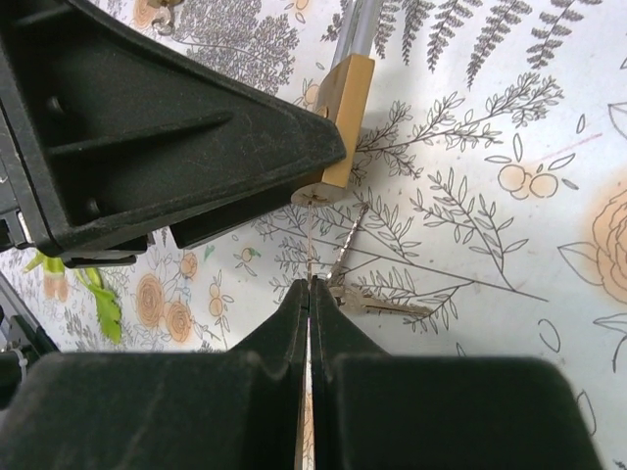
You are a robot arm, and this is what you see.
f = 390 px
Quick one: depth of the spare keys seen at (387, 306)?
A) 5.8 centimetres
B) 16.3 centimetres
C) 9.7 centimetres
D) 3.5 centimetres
B) 16.3 centimetres
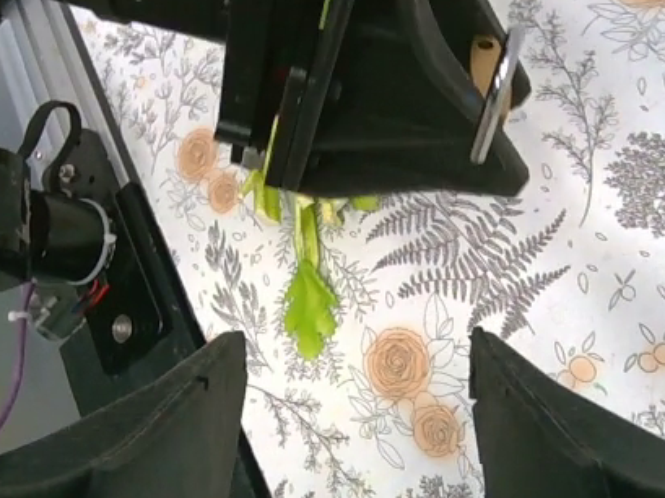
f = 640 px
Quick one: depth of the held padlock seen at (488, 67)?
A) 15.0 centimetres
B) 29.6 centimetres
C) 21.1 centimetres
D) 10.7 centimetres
C) 21.1 centimetres
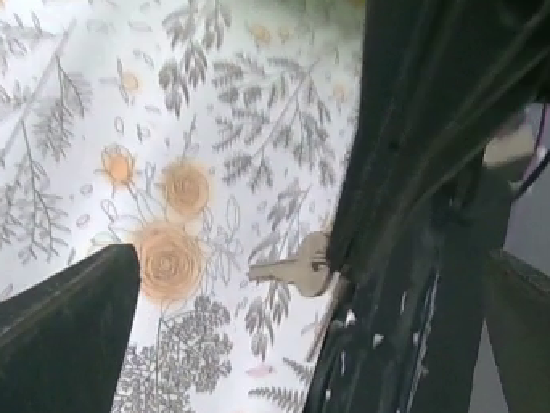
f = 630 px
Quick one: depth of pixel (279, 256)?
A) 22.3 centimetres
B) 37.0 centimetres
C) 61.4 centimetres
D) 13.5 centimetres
B) 37.0 centimetres
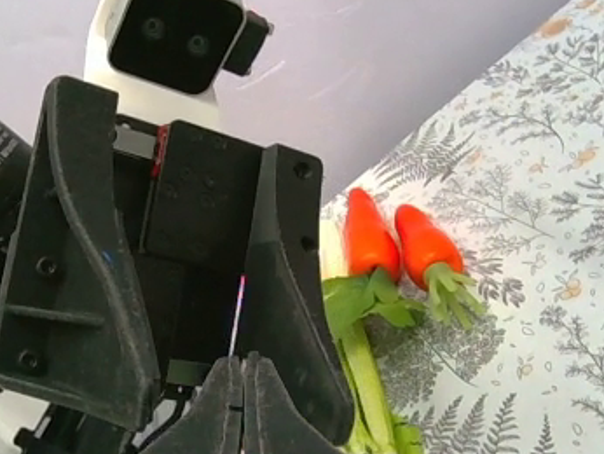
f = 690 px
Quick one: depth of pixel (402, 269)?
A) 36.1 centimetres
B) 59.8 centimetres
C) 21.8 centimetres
B) 59.8 centimetres
